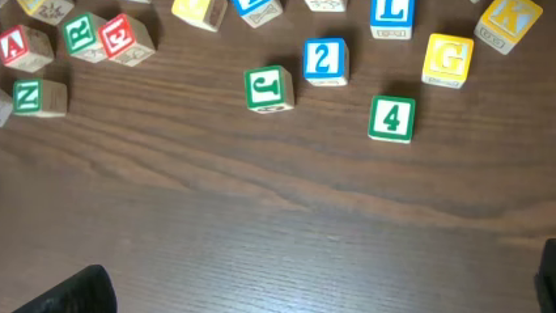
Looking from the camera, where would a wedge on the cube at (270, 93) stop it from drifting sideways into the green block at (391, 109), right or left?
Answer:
right
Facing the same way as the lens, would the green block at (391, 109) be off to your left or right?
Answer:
right
